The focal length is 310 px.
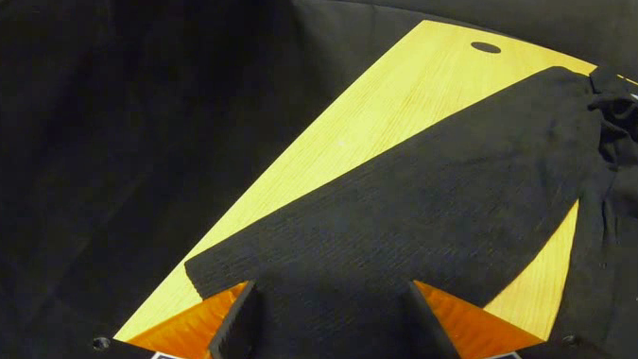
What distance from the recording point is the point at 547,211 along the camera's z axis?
153 millimetres

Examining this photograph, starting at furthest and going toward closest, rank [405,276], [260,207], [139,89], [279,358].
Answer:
1. [139,89]
2. [260,207]
3. [405,276]
4. [279,358]

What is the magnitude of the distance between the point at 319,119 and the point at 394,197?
113mm

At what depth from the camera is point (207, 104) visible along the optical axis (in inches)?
20.25

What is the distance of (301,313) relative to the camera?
131mm

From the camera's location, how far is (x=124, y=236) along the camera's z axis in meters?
0.361

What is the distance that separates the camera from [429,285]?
12.4cm

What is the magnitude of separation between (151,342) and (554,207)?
23.2 centimetres

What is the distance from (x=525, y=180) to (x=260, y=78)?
655 mm

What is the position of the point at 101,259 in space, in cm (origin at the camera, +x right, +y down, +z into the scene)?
(-29.9, 12.7, 31.7)

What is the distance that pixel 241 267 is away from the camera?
152mm

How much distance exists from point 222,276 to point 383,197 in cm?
10.7

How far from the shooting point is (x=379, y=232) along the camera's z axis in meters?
0.161

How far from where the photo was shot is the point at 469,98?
264 millimetres

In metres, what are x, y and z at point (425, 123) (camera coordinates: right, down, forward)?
(0.090, -0.054, 0.237)

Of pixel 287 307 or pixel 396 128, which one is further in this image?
pixel 396 128

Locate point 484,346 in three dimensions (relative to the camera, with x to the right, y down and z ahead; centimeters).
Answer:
(5.4, 6.4, 7.4)

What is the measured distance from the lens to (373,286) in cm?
13.8

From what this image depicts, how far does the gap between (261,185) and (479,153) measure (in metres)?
0.159

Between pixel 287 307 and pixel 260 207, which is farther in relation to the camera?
pixel 260 207

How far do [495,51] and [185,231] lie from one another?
626 mm

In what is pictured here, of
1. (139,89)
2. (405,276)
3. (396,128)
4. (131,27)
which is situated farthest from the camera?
(139,89)

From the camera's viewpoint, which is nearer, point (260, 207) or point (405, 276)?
point (405, 276)
